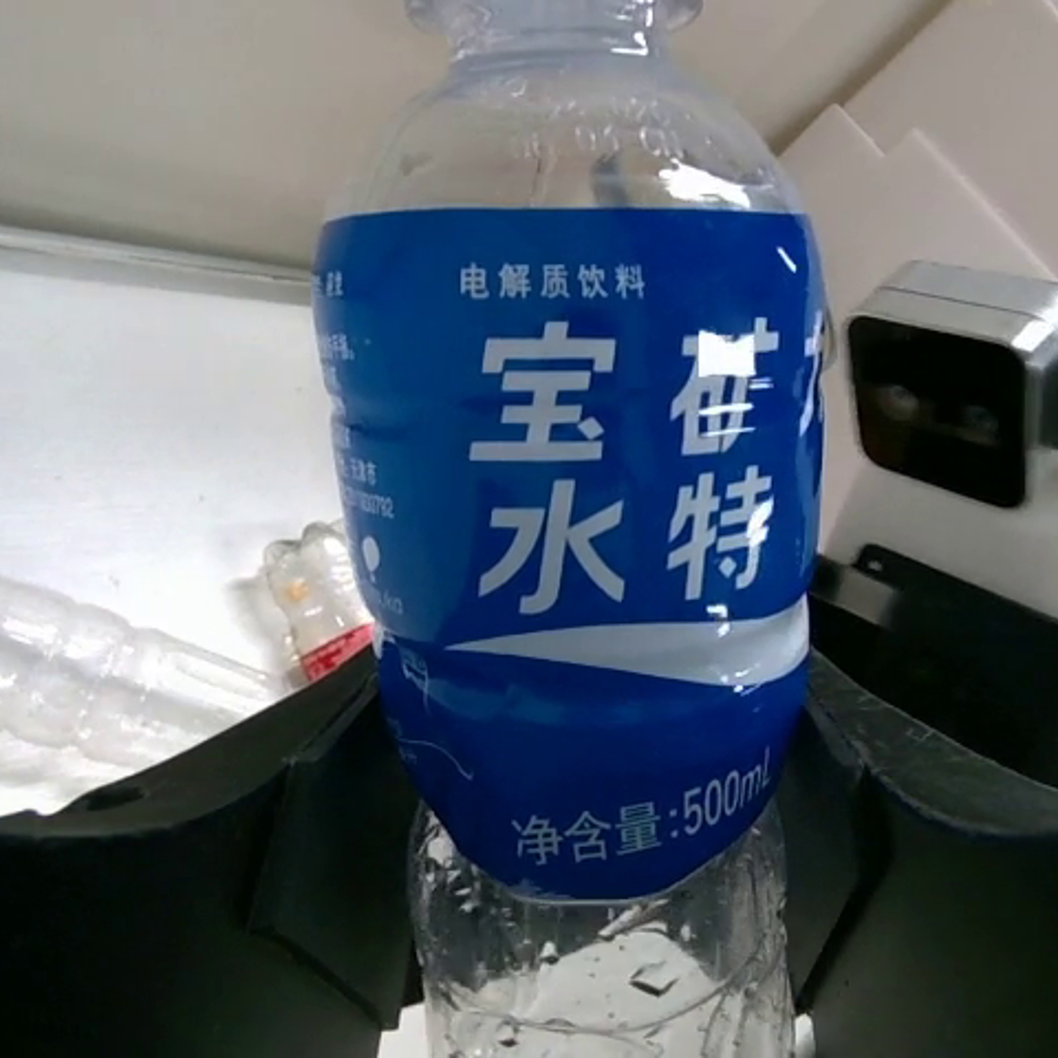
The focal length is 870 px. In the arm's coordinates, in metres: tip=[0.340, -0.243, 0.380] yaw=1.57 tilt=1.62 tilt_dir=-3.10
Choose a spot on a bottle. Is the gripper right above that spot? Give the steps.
Bottle: at (567, 276)
Where the gripper would land: (34, 1038)
Offset right in the picture ≈ -0.053 m, after correcting for the viewing angle (in raw pixels, the point is right of the landing spot)
Offset up in the picture ≈ -0.021 m, after correcting for the viewing angle (in raw pixels, the point is above the landing spot)
Picture right, in the arm's axes = (cos(yaw), sin(yaw)) = (cos(1.57), sin(1.57)) = (0.001, 1.000)
Picture up, in the arm's axes = (-sin(yaw), cos(yaw)) = (-1.000, 0.001)
Move = offset right × picture right + offset up × picture up = -0.053 × (0.001, 1.000) + (-0.021) × (-1.000, 0.001) = (0.021, -0.053) m
New position = tip + move = (0.340, -0.243) + (0.021, -0.053) = (0.361, -0.296) m
Distance to move = √(0.021² + (-0.053)²) = 0.057 m
Lined up (within 0.02 m)? 0.057 ≥ 0.02, so no
